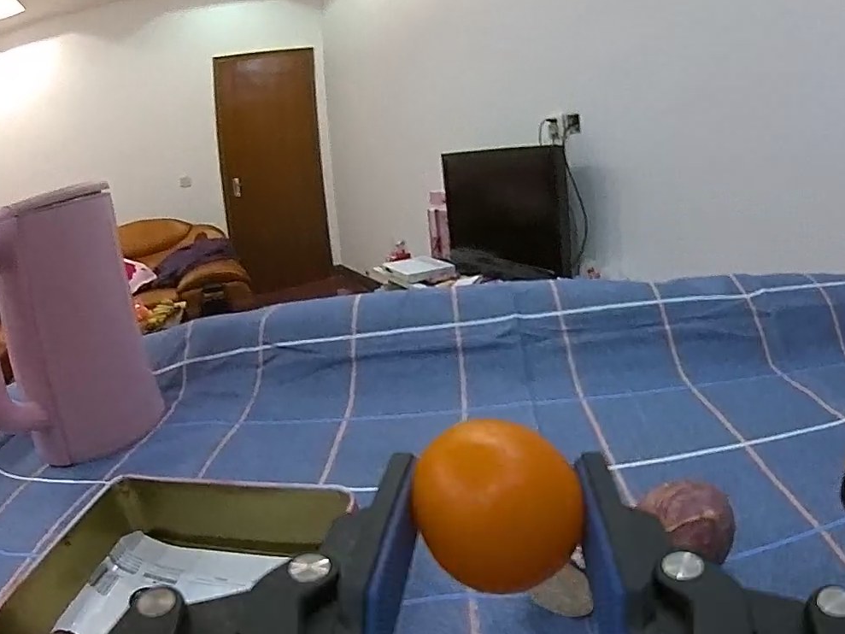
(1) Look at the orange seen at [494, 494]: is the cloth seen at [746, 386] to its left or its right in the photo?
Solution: right
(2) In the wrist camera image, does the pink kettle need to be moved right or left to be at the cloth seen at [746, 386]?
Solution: right
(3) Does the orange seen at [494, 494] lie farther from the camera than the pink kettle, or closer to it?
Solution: closer
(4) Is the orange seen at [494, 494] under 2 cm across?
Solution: nope
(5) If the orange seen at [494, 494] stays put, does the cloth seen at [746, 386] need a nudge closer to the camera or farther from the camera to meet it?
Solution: closer
